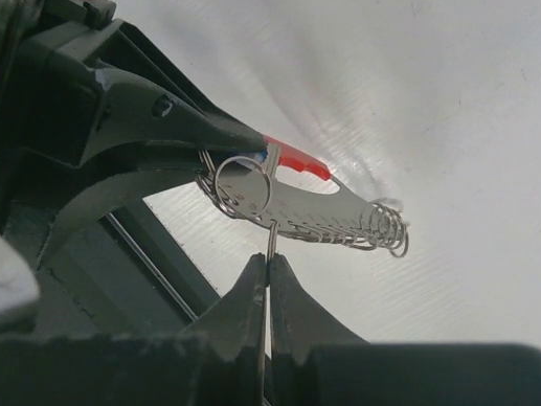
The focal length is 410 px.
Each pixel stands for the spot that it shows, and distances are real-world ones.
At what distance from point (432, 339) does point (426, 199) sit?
12.2cm

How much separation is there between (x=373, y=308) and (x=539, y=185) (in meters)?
0.151

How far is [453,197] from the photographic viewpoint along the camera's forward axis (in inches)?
11.64

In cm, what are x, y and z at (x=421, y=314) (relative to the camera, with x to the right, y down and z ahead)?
(12.1, 9.0, 32.5)

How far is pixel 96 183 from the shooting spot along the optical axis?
118 millimetres

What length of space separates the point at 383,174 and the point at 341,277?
87 mm

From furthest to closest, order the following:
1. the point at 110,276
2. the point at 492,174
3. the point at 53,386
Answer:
the point at 110,276
the point at 492,174
the point at 53,386

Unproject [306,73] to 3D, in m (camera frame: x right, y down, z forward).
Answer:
(0.024, -0.086, 0.274)

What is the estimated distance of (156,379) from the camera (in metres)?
0.031

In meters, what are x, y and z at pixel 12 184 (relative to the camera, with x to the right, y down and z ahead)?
(-0.061, -0.004, 0.096)

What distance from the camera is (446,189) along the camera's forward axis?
29.4 cm

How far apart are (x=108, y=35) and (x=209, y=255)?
0.213 metres

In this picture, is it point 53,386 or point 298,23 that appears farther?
point 298,23

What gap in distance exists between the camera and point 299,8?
26.2cm

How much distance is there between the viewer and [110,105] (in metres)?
0.094

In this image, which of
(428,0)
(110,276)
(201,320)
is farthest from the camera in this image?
(110,276)

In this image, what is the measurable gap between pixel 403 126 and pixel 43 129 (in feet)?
0.795

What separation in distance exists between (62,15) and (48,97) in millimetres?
48

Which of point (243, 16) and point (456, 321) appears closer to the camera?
point (243, 16)

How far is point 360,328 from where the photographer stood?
33.1 cm

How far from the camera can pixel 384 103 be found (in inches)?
10.94

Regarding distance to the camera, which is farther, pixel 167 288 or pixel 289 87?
pixel 167 288

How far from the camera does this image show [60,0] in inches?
4.63
